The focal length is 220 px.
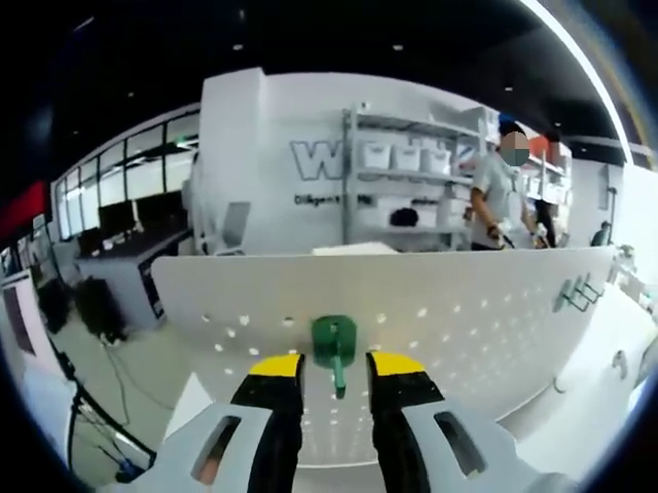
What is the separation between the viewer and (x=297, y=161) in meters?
2.341

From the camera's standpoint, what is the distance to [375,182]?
2.490 meters

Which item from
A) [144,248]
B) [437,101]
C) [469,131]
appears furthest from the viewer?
[437,101]

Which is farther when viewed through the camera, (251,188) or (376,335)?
(251,188)

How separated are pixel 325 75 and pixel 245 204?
1.851 meters

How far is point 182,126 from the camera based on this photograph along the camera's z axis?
7.872 feet

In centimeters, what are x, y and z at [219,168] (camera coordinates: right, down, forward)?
(-121.8, -89.3, 203.4)

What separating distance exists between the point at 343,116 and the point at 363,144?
2.468 feet

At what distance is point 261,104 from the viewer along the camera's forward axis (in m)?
1.933

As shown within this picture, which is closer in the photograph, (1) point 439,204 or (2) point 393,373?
(2) point 393,373

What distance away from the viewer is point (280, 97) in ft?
6.735

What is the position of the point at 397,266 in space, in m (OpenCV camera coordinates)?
(0.034, 0.008, 0.110)

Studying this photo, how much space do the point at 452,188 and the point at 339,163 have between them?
5.044ft

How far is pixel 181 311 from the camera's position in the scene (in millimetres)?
114

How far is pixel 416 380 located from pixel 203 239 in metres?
2.388

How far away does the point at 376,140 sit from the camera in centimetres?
229.6

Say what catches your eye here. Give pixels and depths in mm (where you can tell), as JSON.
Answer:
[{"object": "person", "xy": [499, 195]}, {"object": "green hook assembly", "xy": [335, 347], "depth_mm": 120}, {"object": "white perforated mounting plate", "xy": [463, 308], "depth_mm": 122}]

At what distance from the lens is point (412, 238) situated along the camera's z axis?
8.381ft
